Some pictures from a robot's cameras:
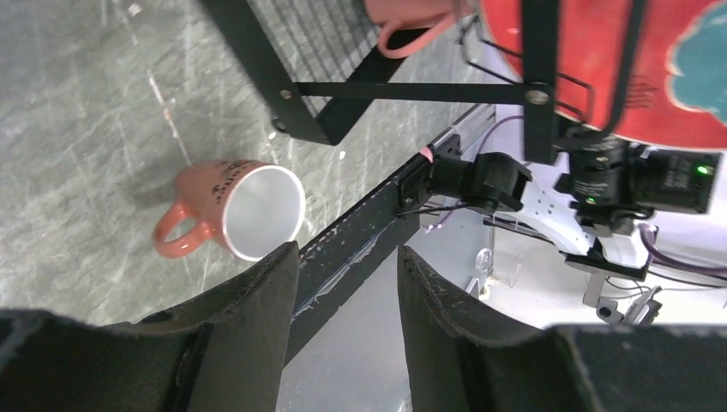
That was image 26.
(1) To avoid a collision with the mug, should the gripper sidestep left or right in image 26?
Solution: right
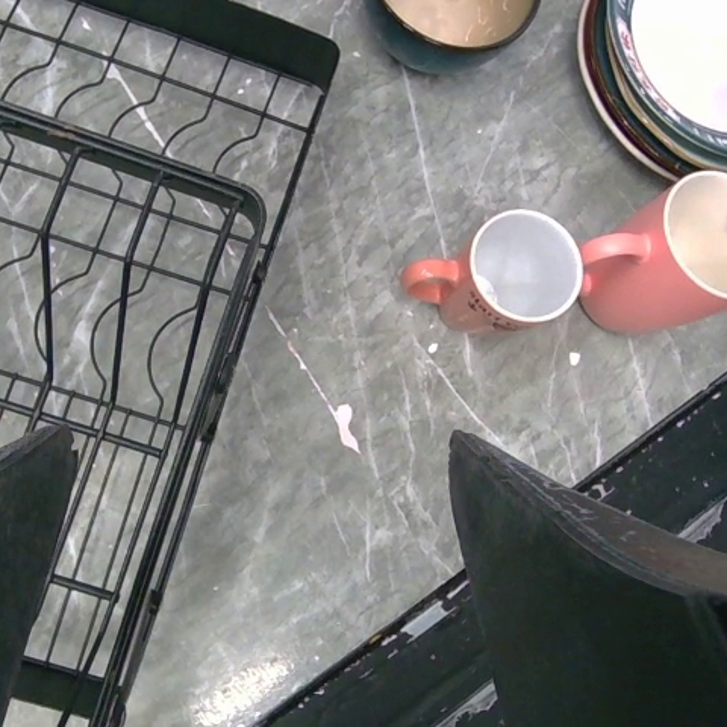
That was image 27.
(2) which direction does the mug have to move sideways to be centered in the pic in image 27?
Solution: left
